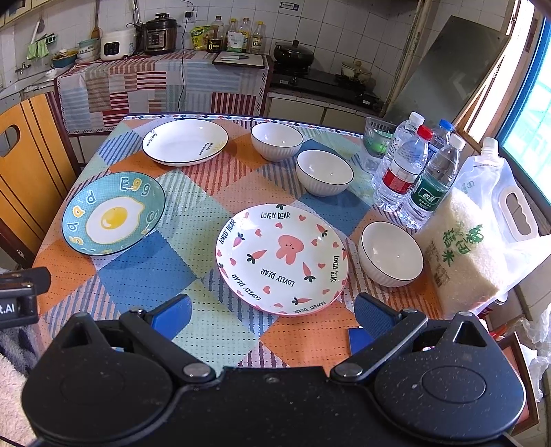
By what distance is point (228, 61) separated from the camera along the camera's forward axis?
1.137 metres

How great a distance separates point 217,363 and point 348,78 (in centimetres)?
173.9

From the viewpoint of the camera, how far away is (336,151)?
27.04 inches

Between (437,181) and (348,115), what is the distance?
1224mm

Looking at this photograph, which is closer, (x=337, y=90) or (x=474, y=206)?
(x=474, y=206)

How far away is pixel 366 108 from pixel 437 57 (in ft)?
2.209

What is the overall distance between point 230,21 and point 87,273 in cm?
173.5

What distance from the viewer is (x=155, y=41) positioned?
1126 mm

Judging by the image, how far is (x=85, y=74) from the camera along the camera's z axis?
1010mm

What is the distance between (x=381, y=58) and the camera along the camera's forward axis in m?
1.437

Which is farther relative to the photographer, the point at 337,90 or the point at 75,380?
the point at 337,90

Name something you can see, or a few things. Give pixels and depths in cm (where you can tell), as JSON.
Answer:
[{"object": "stove", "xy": [323, 82], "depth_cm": 134.8}, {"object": "teal egg plate", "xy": [114, 213], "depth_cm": 41.2}, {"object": "covered counter", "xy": [161, 86], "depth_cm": 119.6}, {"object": "pink rabbit plate", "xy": [281, 258], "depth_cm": 41.3}, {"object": "plain white plate", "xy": [185, 142], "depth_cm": 59.2}, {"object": "clear pouch", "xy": [502, 199]}]

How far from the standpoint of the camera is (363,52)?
1.431 m

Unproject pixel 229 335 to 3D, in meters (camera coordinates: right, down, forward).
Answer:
(-0.057, 0.131, 0.328)

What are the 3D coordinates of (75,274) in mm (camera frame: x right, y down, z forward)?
(-323, 59, 330)

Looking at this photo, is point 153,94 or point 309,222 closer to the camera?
point 309,222

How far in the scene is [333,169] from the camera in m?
0.543

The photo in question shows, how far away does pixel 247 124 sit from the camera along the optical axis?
702 millimetres
